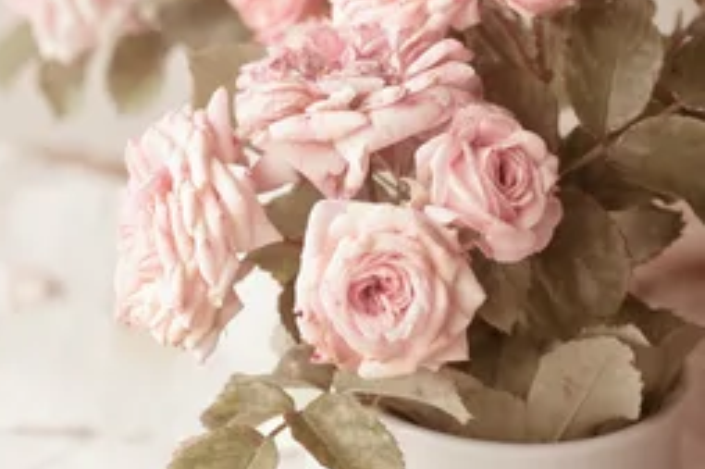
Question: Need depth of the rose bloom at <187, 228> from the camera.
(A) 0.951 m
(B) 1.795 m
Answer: (A)

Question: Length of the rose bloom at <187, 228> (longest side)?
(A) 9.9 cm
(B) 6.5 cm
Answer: (B)

